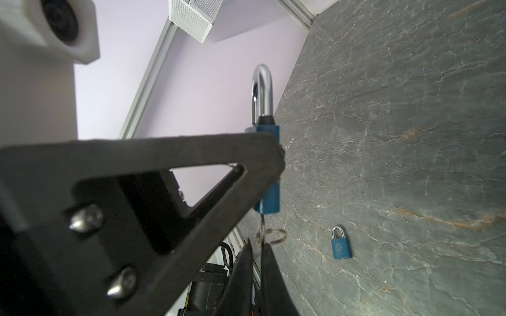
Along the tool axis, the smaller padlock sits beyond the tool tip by 106 mm.
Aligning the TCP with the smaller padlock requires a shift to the right.
